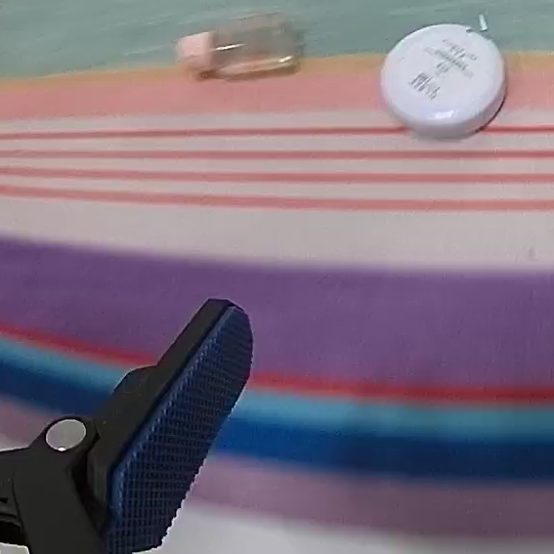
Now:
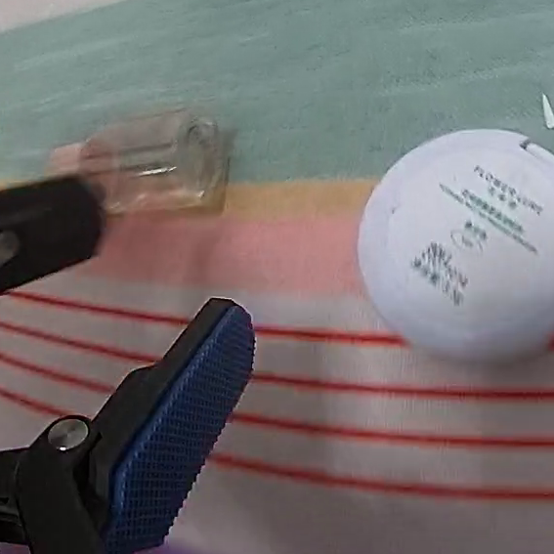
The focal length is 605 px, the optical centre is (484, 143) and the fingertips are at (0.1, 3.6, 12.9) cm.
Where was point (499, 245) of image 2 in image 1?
[454, 74]
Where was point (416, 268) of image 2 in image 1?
[411, 85]
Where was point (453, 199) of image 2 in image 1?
[431, 54]
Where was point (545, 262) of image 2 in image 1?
[477, 83]
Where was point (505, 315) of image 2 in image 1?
[456, 108]
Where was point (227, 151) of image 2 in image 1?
[299, 42]
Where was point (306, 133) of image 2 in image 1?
[347, 32]
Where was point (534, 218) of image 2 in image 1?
[472, 62]
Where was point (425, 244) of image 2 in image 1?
[416, 74]
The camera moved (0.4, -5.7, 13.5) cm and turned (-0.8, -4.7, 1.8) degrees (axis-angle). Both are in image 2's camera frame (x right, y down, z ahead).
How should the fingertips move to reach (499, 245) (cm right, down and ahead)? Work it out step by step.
Match in image 1: (454, 74)
Lens distortion: small
With the camera's turn undone = (454, 74) rotated by (0.8, 4.7, -1.8) degrees = (501, 66)
Shift in y = 66 - 245 = -179 px
Pixels from centre = 66 - 143 = -77 px
Depth = (focal length · move down - pixels from centre · move ahead) / shift = (605 · (-5.7) - (-77) · 13.5) / (-179) = (-3448.5 - (-1039.5)) / (-179) = -2409 / (-179) = 13.5 cm
Right of the camera = (x - centre x) · depth / focal length = (499 - 484) · 13.5 / 605 = 0.3 cm
Down from the camera = (y - centre y) · depth / focal length = (245 - 143) · 13.5 / 605 = 2.3 cm
Offset = (right, down, depth) - fingertips = (0.3, 2.3, 13.5) - (0.1, 3.6, 12.9) = (0.2, -1.3, 0.6) cm
Between the fingers? maybe
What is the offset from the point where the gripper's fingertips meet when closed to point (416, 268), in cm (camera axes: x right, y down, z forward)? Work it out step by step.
Match in image 1: (411, 85)
Lens distortion: small
With the camera's turn undone = (411, 85) rotated by (0.8, 4.7, -1.8) degrees = (459, 78)
Shift in y = 78 - 268 = -190 px
Pixels from centre = 78 - 143 = -65 px
Depth = (focal length · move down - pixels from centre · move ahead) / shift = (605 · (-5.7) - (-65) · 13.5) / (-190) = (-3448.5 - (-877.5)) / (-190) = -2571 / (-190) = 13.5 cm
Right of the camera = (x - centre x) · depth / focal length = (416 - 484) · 13.5 / 605 = -1.5 cm
Down from the camera = (y - centre y) · depth / focal length = (268 - 143) · 13.5 / 605 = 2.8 cm
Offset = (right, down, depth) - fingertips = (-1.5, 2.8, 13.5) - (0.1, 3.6, 12.9) = (-1.6, -0.8, 0.6) cm
Between the fingers? maybe
